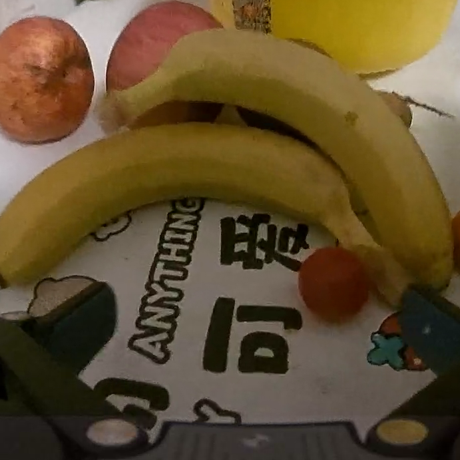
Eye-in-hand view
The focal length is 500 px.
**distance camera the cherry tomato @ x=332, y=277
Say it as you would aloud.**
one hundred sixty-six millimetres

**I'm wondering whether the cherry tomato @ x=332, y=277 is less wide than 13 millimetres.**
no

